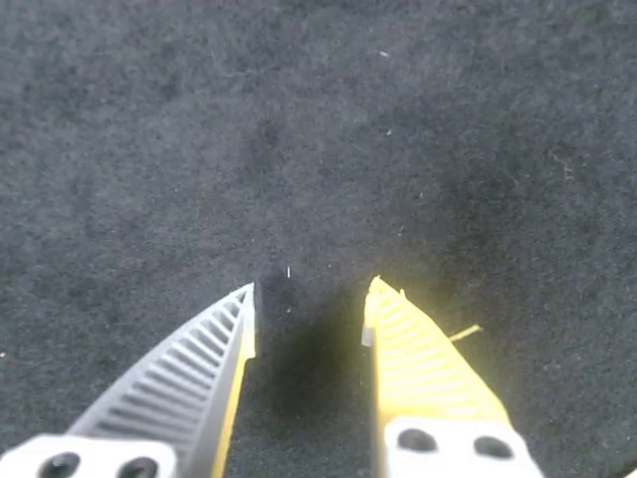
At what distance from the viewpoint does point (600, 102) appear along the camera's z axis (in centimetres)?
12.5

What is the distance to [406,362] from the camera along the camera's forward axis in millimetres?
96

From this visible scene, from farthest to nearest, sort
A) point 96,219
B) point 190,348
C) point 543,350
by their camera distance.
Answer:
1. point 543,350
2. point 96,219
3. point 190,348

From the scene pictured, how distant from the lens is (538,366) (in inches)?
5.87

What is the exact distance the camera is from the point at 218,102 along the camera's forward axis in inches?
4.55

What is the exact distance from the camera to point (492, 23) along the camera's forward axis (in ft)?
0.38

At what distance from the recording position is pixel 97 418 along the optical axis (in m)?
0.08

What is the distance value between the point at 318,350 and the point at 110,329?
2.40 inches

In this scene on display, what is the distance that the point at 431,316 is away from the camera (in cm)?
14.0

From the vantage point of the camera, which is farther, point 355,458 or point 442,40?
point 355,458

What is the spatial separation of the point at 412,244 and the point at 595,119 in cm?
6.1

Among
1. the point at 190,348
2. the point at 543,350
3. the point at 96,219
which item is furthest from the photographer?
the point at 543,350

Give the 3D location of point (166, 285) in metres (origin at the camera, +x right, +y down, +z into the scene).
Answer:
(-0.040, 0.015, 0.129)

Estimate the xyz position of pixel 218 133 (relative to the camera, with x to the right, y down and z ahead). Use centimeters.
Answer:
(-2.3, -2.6, 11.8)

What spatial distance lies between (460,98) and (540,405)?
107 mm

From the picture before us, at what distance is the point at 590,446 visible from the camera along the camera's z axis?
162mm

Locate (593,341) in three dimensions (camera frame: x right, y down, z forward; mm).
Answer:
(94, 35, 148)

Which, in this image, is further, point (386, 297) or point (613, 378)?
point (613, 378)

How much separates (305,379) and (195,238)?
56 millimetres

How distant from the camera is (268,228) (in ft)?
0.41

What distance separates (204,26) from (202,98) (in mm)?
17

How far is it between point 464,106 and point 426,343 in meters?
0.06

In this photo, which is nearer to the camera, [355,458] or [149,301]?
[149,301]
